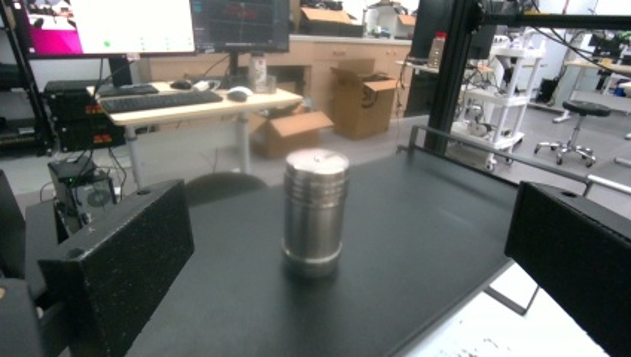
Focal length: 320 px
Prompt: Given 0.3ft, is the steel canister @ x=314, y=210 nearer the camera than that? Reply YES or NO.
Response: NO

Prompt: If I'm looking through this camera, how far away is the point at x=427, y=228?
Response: From the look of it, the point at x=427, y=228 is 0.9ft from the camera.

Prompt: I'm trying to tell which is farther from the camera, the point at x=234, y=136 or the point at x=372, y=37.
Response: Seen from the camera, of the point at x=234, y=136 and the point at x=372, y=37 the further one is the point at x=372, y=37.

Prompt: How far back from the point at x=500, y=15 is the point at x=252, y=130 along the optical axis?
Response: In this image, the point at x=252, y=130 is behind the point at x=500, y=15 by roughly 3.8ft.

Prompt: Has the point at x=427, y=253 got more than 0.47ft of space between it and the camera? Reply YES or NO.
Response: YES

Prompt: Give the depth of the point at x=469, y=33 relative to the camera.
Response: The distance from the camera to the point at x=469, y=33 comes out to 4.2ft.

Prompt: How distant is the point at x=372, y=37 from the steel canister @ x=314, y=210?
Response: In the real scene, the steel canister @ x=314, y=210 and the point at x=372, y=37 are separated by 11.0ft, point to point.

